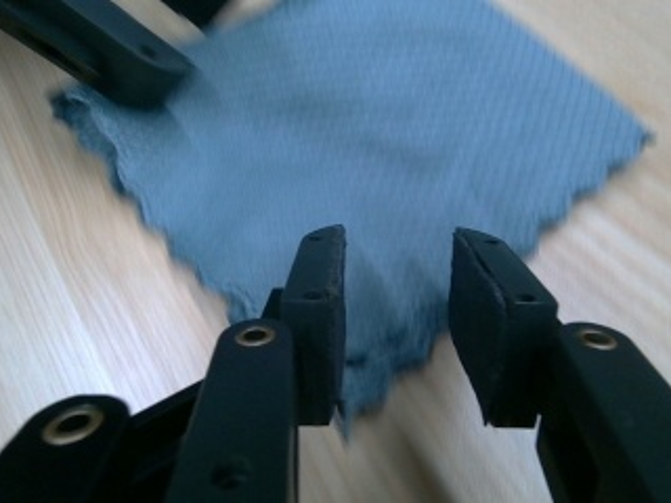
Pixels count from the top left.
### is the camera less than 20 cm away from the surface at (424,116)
Yes.

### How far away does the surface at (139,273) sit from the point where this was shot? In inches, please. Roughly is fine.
Its depth is about 5 in.

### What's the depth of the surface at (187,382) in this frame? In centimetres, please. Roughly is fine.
Depth: 11 cm.

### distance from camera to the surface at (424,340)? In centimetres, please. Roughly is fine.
I'd estimate 11 cm.

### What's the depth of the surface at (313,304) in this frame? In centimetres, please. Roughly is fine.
Its depth is about 7 cm.

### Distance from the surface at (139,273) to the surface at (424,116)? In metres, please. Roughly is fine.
Somewhere around 0.09 m.

